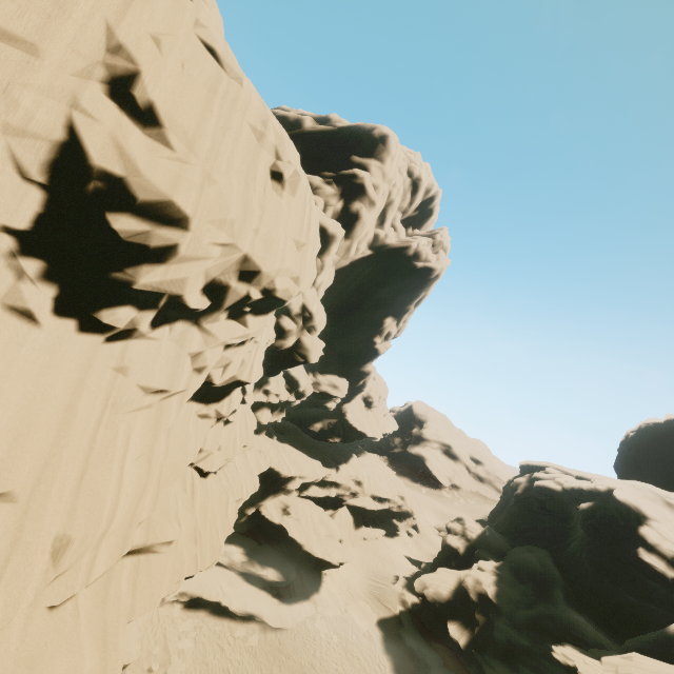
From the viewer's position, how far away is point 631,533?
26859mm

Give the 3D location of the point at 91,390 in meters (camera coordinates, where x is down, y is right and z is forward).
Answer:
(1.27, -5.89, 8.07)

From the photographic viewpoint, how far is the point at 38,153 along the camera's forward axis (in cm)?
746

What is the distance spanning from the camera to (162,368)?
9914 millimetres

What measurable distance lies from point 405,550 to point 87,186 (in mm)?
56482

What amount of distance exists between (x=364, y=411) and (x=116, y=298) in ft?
155

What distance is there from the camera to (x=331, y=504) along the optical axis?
46.0 meters

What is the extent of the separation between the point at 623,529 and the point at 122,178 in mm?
39573

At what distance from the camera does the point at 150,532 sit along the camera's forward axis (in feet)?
30.4

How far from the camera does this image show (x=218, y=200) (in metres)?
10.1

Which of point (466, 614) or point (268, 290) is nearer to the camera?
point (268, 290)

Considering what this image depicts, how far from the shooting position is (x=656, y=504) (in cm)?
2873

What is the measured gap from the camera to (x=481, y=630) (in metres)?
25.5

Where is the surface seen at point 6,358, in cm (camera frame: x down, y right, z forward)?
(44, -672, 686)

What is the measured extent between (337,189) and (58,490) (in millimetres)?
27034

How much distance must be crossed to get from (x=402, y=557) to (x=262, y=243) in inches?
1922

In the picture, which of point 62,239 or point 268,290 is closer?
point 62,239

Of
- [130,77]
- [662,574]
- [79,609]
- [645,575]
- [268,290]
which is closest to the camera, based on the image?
[79,609]

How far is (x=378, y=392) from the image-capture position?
56.2 meters

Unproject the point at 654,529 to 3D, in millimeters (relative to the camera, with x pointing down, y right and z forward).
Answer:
(14819, 24482, 25984)

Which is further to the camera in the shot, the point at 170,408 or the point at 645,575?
the point at 645,575

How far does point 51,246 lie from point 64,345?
7.74ft

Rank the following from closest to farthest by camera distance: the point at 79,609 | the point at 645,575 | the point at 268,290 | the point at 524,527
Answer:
the point at 79,609 < the point at 268,290 < the point at 645,575 < the point at 524,527
